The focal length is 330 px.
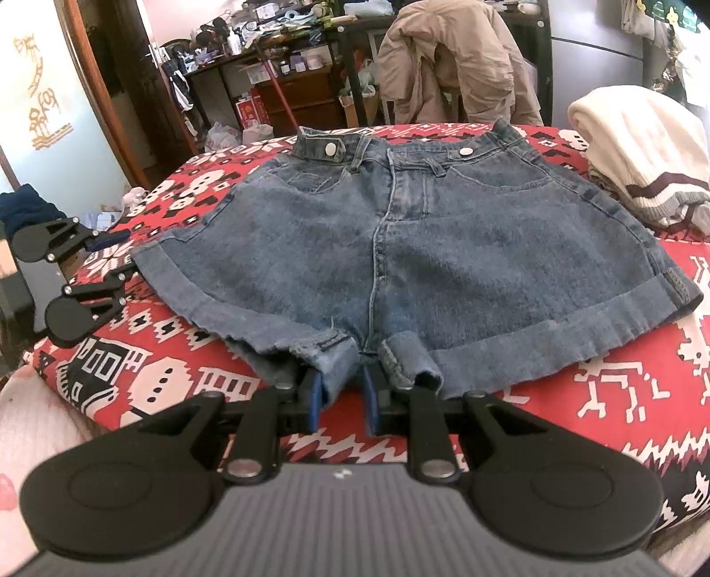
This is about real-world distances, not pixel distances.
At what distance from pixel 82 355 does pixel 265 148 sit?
46.3 centimetres

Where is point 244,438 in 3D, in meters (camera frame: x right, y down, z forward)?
(-0.022, 0.032, 0.065)

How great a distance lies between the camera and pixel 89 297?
235 mm

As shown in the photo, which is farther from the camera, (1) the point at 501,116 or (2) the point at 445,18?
(1) the point at 501,116

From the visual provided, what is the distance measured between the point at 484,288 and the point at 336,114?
178.0 centimetres

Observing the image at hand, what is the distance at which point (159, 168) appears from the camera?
2526 mm

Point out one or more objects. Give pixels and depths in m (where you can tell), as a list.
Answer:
- red patterned blanket (187,369): 0.234 m
- folded cream sweater (639,147)

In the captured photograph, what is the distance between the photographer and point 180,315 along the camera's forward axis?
26.0 cm

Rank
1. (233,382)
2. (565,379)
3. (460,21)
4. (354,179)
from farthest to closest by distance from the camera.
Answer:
1. (460,21)
2. (354,179)
3. (233,382)
4. (565,379)

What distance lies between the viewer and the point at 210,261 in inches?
11.99

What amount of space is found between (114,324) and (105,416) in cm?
11.7

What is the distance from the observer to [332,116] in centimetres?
169.6

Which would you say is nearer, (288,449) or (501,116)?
(288,449)

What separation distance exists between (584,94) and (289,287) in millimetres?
1659

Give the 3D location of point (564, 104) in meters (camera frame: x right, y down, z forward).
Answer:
(1.040, -0.882, 1.097)

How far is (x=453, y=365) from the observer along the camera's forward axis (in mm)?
180

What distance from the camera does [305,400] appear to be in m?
0.092

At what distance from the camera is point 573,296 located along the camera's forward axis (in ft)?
0.623
